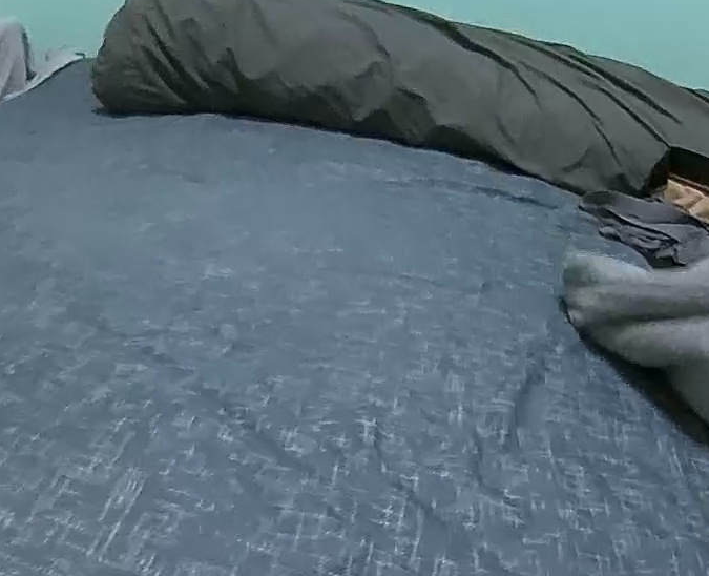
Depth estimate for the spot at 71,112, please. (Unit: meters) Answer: Around 0.931 m
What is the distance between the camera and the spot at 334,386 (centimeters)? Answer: Around 35.3 cm
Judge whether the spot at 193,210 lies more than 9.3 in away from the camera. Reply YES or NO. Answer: YES
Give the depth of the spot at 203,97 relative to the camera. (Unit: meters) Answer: Around 0.900 m
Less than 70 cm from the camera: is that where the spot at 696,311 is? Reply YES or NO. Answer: YES
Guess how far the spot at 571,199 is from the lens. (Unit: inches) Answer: Around 31.9 in
